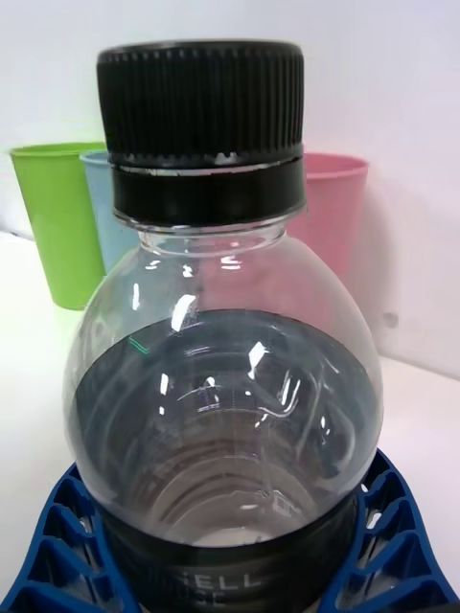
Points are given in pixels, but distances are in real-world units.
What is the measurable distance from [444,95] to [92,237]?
0.419 metres

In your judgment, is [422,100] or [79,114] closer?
[422,100]

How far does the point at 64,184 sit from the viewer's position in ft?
1.539

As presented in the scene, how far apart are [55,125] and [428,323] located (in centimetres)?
66.3

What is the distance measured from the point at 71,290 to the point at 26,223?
0.434m

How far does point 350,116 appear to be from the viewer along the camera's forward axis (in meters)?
0.372

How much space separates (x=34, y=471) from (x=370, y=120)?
1.465 ft

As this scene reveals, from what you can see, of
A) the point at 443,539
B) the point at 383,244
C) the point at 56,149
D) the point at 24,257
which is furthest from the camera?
the point at 24,257

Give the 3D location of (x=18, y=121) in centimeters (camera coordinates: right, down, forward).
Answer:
(-39.4, -35.8, 70.7)

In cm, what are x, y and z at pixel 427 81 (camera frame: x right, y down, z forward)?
(17.7, -19.9, 32.5)

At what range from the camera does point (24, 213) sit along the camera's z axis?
0.856 meters

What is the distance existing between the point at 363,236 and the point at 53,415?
377mm

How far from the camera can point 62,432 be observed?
0.360m

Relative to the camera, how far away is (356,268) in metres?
0.430

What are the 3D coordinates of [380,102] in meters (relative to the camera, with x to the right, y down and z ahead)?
(0.146, -0.196, 0.352)

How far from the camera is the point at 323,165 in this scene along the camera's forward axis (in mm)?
393

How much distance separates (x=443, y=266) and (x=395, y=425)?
0.165 metres

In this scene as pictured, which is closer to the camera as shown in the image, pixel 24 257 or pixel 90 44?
pixel 90 44

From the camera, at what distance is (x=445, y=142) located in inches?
13.18

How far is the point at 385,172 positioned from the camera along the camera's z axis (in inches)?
14.68

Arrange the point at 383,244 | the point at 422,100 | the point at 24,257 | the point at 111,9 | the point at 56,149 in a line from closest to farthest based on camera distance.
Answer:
the point at 422,100 < the point at 383,244 < the point at 111,9 < the point at 56,149 < the point at 24,257

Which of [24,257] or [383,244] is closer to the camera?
[383,244]

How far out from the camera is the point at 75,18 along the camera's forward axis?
0.528 metres
